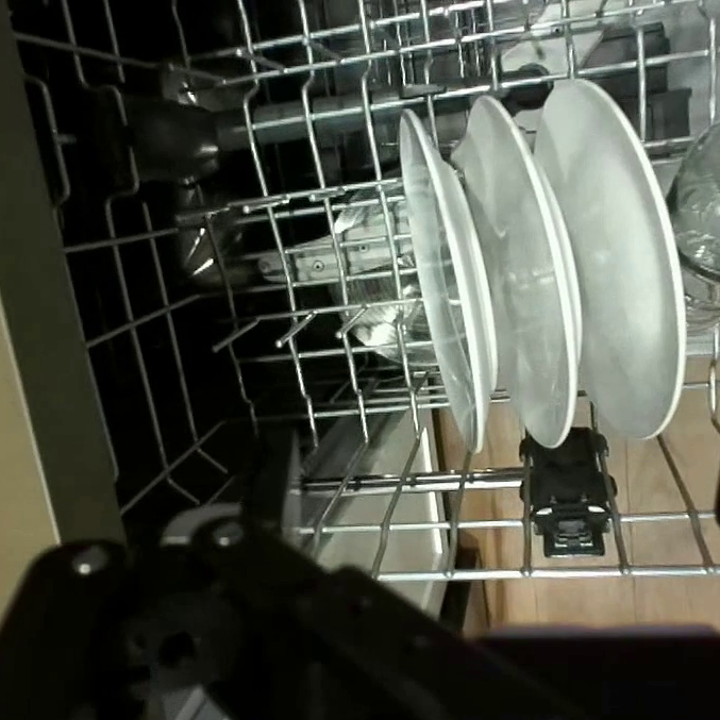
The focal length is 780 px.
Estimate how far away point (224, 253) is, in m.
0.585
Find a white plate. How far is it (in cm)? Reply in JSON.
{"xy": [588, 150], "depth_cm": 39.4}
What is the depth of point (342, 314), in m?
0.585
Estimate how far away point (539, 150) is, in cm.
45.0
